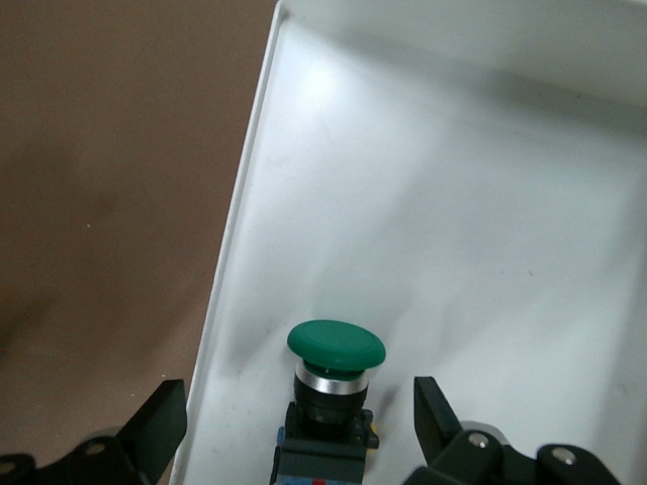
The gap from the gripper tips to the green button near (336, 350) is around 31 mm.
